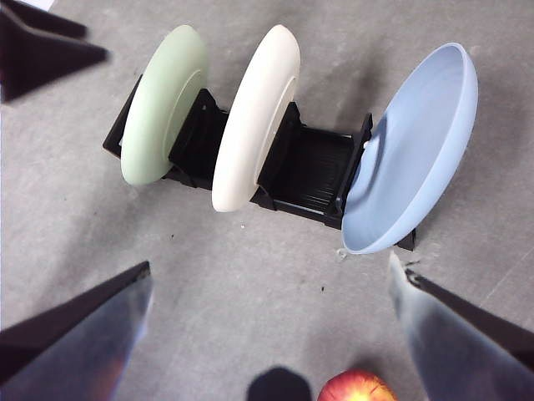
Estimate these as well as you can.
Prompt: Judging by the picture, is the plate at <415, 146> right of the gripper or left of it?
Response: right

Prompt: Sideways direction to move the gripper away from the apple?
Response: left

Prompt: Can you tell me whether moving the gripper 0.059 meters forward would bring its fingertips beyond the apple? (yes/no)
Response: no

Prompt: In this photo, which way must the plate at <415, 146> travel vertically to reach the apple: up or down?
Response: down

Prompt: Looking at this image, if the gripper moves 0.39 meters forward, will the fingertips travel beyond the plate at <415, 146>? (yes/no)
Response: yes

